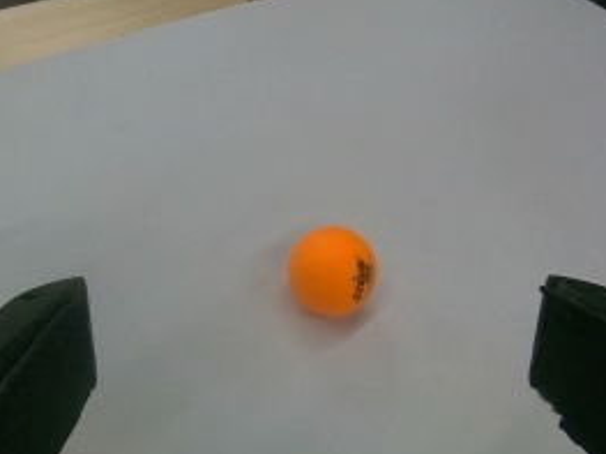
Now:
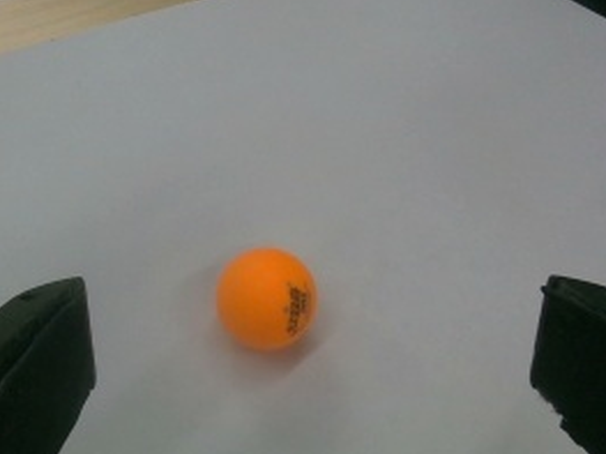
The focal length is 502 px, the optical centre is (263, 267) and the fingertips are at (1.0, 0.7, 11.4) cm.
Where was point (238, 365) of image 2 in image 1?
[304, 329]
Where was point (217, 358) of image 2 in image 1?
[285, 322]
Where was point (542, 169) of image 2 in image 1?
[573, 168]
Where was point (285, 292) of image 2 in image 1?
[353, 264]
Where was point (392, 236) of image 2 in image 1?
[439, 222]
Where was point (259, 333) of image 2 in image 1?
[324, 300]
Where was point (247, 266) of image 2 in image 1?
[316, 241]
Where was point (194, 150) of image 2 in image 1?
[256, 140]
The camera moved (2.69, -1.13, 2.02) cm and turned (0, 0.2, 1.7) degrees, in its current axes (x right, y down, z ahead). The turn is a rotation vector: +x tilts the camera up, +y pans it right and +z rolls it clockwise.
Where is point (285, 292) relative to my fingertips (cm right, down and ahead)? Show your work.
In image 1: (353, 264)
Lens distortion: small
With the camera's turn undone = (353, 264) rotated by (0, -0.2, -1.7) degrees = (351, 261)
Shift in x = 351 - 285 = 66 px
Pixels from centre = 351 - 263 = 88 px
Depth = (focal length · move right - pixels from centre · move ahead) / shift = (502 · 2.69 - 88 · 2.02) / 66 = (1350.38 - 177.76) / 66 = 1172.62 / 66 = 17.8 cm
Right of the camera = (x - centre x) · depth / focal length = (285 - 263) · 17.8 / 502 = 0.8 cm
Down from the camera = (y - centre y) · depth / focal length = (292 - 267) · 17.8 / 502 = 0.9 cm
Offset = (right, down, depth) - fingertips = (0.8, 0.9, 17.8) - (1.0, 0.7, 11.4) = (-0.2, 0.2, 6.4) cm
Is that point where the fingertips would close? no
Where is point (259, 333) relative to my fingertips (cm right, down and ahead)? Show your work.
In image 1: (324, 300)
Lens distortion: small
With the camera's turn undone = (324, 300) rotated by (0, -0.2, -1.7) degrees = (323, 298)
Shift in x = 323 - 259 = 64 px
Pixels from centre = 323 - 263 = 60 px
Depth = (focal length · move right - pixels from centre · move ahead) / shift = (502 · 2.69 - 60 · 2.02) / 64 = (1350.38 - 121.2) / 64 = 1229.18 / 64 = 19.2 cm
Right of the camera = (x - centre x) · depth / focal length = (259 - 263) · 19.2 / 502 = -0.2 cm
Down from the camera = (y - centre y) · depth / focal length = (333 - 267) · 19.2 / 502 = 2.5 cm
Offset = (right, down, depth) - fingertips = (-0.2, 2.5, 19.2) - (1.0, 0.7, 11.4) = (-1.2, 1.8, 7.8) cm
Is that point where the fingertips would close? no
